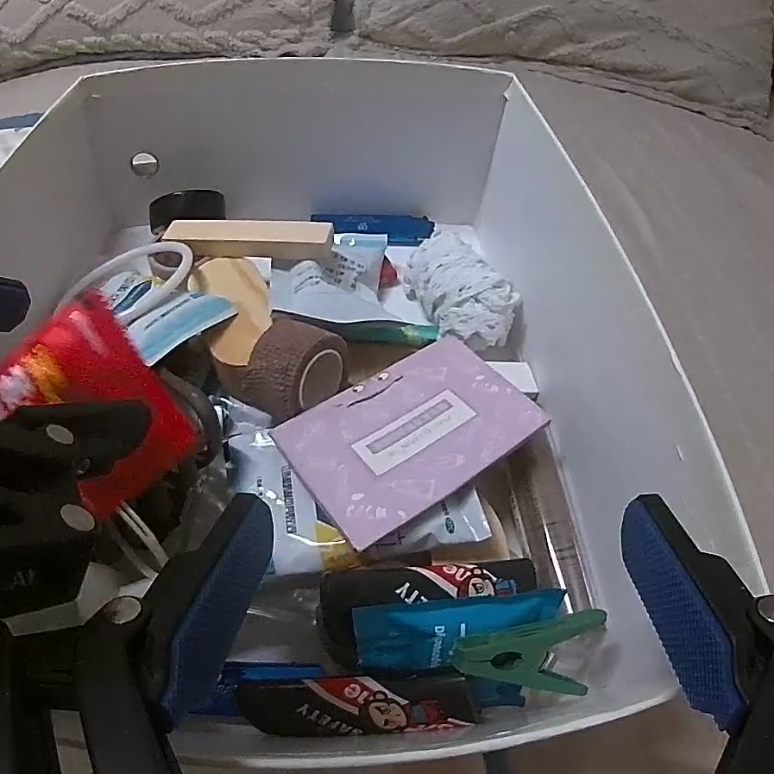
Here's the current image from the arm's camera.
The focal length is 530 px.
<question>After a 180-degree roll of the camera about its lens axis, is the brown tape roll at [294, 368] pictured to the right or left of the green clothespin?</question>
<answer>right</answer>
<question>Treating the picture as a map oriented with north at the top, which is further south: the brown tape roll or the wooden block at [212, 239]?</question>
<answer>the brown tape roll</answer>
<question>In image pixel coordinates, with x growing rightward, does the green clothespin have a smaller x value than the wooden block at [212, 239]?</question>
<answer>no</answer>
